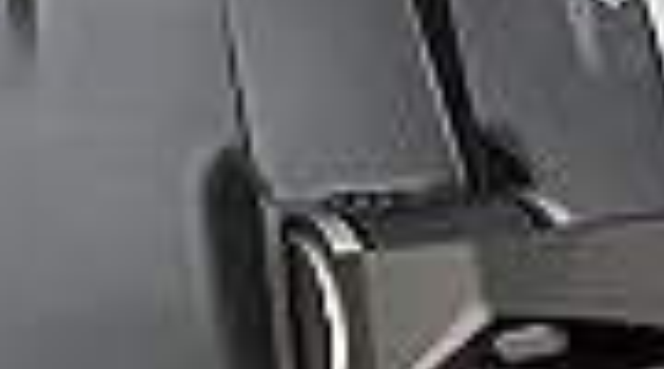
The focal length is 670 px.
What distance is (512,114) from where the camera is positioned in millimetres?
549

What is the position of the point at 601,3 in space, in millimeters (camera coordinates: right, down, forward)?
(245, -165, 611)

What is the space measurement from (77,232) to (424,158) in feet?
0.895

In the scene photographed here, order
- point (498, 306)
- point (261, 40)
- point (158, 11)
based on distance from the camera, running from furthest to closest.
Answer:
1. point (261, 40)
2. point (158, 11)
3. point (498, 306)

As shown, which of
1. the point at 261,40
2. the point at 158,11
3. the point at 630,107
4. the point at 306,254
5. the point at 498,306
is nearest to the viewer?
the point at 498,306

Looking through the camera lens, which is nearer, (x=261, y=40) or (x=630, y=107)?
(x=261, y=40)

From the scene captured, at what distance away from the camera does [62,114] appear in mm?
405

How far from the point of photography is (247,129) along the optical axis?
0.479 m

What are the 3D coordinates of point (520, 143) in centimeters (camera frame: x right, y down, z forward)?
(15.0, -3.3, 54.2)

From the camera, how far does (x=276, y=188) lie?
480mm

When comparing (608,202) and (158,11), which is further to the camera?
(608,202)

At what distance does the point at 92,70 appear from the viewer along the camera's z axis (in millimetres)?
416

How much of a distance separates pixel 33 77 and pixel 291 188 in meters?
0.189

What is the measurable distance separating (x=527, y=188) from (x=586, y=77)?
179 millimetres

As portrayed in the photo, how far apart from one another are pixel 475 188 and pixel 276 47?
193 millimetres

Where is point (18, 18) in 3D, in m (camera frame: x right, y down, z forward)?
(-0.196, -0.104, 0.405)

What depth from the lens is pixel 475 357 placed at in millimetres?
316

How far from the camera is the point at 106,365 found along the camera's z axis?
0.387 meters

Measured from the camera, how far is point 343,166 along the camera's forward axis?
510 millimetres

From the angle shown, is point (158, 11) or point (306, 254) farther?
point (158, 11)

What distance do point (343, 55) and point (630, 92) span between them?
26.9 cm

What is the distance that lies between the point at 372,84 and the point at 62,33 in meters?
0.240

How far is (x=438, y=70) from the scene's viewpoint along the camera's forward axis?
1.836 feet
